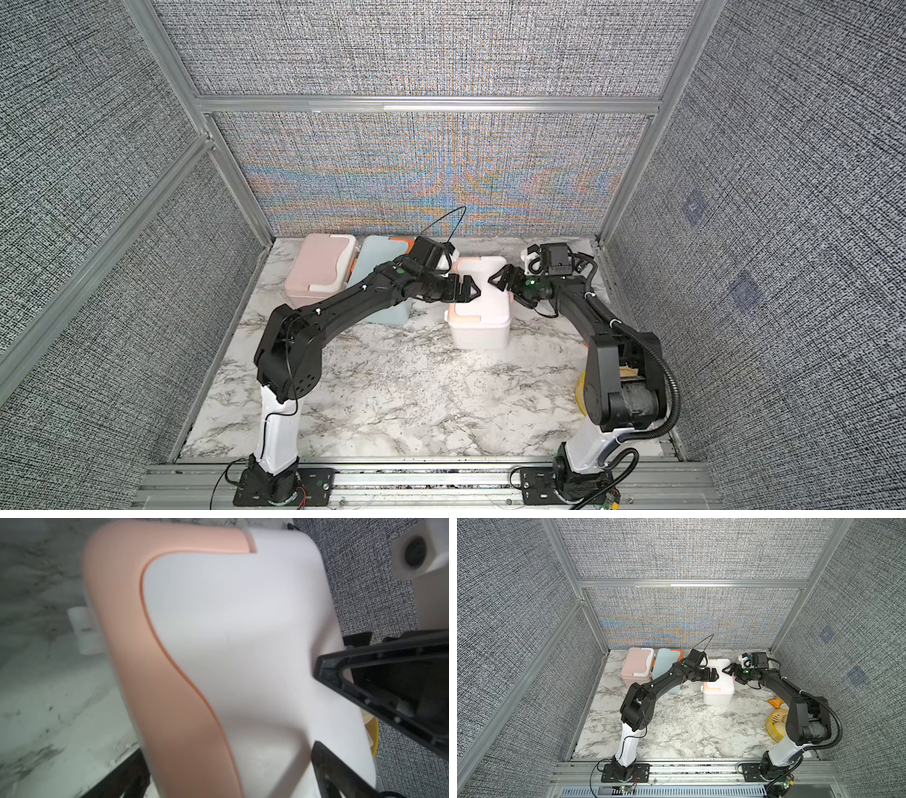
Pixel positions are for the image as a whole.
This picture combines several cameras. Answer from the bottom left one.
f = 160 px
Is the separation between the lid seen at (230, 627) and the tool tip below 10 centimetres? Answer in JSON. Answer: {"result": true}
